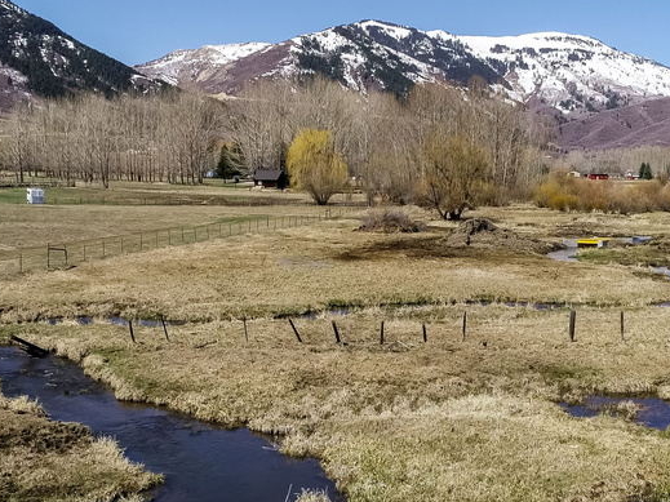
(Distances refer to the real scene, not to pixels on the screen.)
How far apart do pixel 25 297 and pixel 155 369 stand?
1568 cm

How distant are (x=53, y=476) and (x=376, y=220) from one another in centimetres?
5888

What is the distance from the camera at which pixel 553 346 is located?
27.3 meters

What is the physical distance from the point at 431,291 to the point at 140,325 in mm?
16362

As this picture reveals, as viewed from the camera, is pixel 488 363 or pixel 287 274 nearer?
pixel 488 363

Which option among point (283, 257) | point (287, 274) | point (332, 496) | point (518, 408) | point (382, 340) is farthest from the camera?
point (283, 257)

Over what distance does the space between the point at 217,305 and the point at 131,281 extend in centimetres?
879

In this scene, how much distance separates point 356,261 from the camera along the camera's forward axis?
52.3 meters

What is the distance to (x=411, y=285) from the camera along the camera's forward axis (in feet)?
139

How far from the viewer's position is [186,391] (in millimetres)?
23803

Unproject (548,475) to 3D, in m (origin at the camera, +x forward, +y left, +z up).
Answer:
(15.91, -5.06, -5.36)

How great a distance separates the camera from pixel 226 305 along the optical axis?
121 feet

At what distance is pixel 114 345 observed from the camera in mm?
29330

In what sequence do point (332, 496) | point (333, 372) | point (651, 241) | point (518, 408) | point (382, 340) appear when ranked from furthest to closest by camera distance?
point (651, 241)
point (382, 340)
point (333, 372)
point (518, 408)
point (332, 496)

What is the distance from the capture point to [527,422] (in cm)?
1903

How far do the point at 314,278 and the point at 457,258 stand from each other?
14503 mm

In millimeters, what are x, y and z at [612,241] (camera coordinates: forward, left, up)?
(67430, -28009, 932)

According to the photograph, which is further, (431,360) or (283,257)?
(283,257)

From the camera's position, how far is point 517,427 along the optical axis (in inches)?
734

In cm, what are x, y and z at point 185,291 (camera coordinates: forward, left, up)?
(4036, 815, -228)

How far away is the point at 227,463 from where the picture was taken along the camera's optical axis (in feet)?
60.8

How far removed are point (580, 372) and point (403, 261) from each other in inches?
1137

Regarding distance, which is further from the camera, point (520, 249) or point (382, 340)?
point (520, 249)
